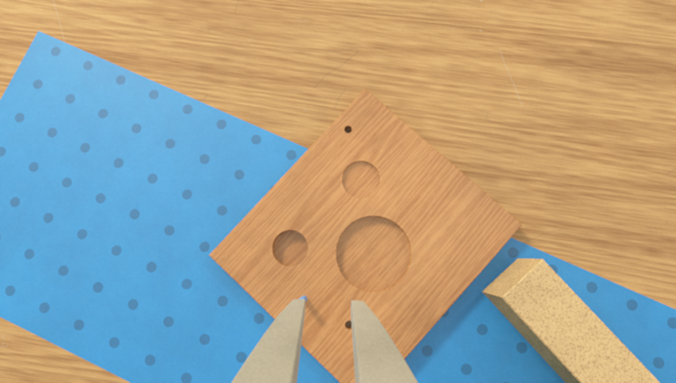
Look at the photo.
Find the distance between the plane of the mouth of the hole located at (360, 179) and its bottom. about 0.3 cm
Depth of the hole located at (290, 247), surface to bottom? about 0.9 cm
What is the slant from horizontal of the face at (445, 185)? about 0 deg
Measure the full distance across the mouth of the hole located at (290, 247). about 2.6 cm
